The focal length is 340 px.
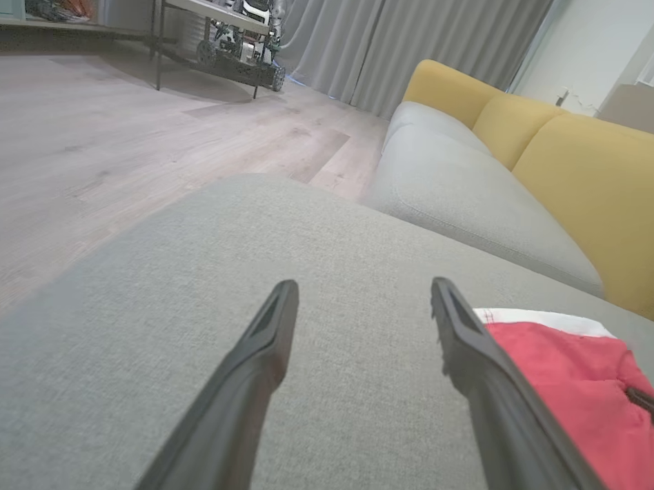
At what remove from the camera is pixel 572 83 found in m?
1.838

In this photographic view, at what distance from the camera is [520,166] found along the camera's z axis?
4.665 ft

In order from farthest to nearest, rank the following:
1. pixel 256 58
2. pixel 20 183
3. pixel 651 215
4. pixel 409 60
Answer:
pixel 409 60 > pixel 256 58 > pixel 20 183 > pixel 651 215

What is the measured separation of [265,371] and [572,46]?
9.454ft

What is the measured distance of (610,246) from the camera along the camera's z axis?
75.8 centimetres

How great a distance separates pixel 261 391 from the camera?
75 mm

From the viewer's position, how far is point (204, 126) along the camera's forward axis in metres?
1.551

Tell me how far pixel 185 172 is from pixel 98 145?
0.943 feet

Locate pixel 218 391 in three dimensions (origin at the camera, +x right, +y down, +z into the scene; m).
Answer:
(-0.021, 0.029, 0.069)

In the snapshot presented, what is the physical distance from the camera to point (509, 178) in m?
1.146

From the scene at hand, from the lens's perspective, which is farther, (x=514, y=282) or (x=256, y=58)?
(x=256, y=58)

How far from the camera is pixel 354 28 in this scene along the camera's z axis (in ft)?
10.115

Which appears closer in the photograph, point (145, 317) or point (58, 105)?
point (145, 317)

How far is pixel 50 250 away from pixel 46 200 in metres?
0.191

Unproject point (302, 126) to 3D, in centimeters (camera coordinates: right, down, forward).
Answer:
(-15.0, -73.4, 210.1)

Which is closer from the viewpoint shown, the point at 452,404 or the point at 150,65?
the point at 452,404

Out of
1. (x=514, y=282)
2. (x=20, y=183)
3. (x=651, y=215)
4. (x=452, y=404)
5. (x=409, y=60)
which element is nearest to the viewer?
(x=452, y=404)

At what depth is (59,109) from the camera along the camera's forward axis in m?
1.255

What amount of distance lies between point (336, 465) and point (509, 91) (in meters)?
3.559

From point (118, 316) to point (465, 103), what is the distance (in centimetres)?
268.4

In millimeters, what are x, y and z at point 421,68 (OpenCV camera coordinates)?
(710, -1341, 2465)

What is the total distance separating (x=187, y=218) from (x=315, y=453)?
261 millimetres

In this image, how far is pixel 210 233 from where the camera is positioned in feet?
1.129
